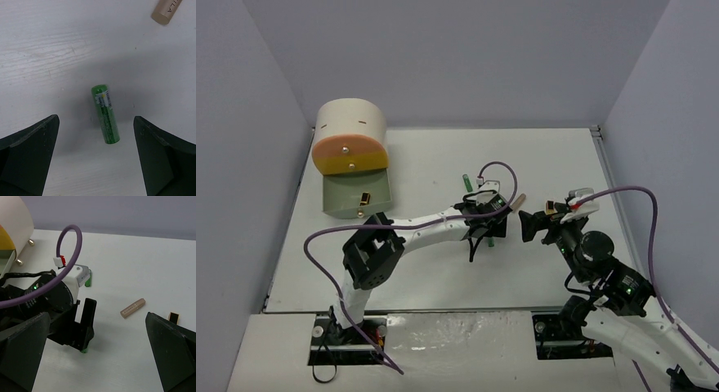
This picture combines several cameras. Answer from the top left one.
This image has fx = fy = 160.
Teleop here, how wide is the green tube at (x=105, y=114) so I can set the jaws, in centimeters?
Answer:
1.7 cm
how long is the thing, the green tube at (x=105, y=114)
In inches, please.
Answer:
2.7 in
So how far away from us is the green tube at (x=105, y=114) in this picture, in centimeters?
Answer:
17.4 cm
